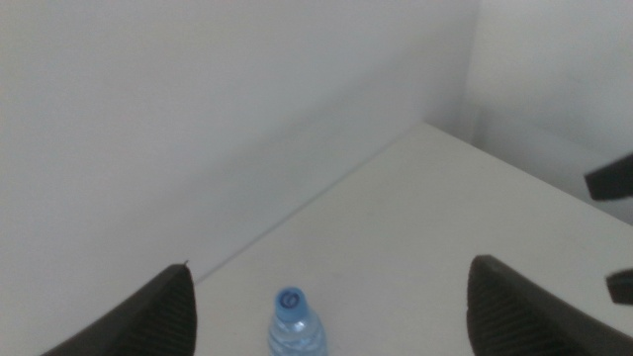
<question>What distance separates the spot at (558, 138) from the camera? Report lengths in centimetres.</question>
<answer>Roughly 86.5 cm from the viewpoint.</answer>
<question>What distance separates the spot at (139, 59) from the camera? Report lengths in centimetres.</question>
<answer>Roughly 43.8 cm from the viewpoint.</answer>
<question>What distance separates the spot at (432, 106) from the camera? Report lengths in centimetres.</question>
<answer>Roughly 91.1 cm from the viewpoint.</answer>
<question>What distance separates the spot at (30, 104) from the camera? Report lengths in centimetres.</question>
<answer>Roughly 38.9 cm from the viewpoint.</answer>
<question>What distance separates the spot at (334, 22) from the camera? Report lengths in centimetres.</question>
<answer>Roughly 59.8 cm from the viewpoint.</answer>
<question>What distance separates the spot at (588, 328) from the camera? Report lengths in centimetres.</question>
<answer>Roughly 8.0 cm from the viewpoint.</answer>
